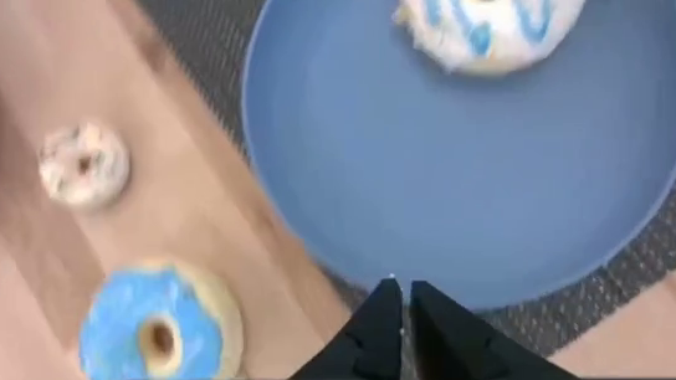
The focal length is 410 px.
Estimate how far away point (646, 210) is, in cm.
16.3
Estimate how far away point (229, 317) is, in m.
0.202
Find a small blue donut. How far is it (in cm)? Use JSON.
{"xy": [142, 296], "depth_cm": 19.7}
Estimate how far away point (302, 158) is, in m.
0.204
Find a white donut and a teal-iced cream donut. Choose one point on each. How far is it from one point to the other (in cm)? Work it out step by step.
White donut: at (83, 155), depth ≈ 22.2 cm
Teal-iced cream donut: at (160, 334), depth ≈ 20.3 cm
Difference in the image plane ≈ 10.7 cm
Depth difference = 22.2 − 20.3 = 1.9 cm
Distance = √(difference in the image plane² + depth difference²) = √(10.7² + 1.9²) = 10.9 cm
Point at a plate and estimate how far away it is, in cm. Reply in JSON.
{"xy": [476, 185], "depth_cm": 20.0}
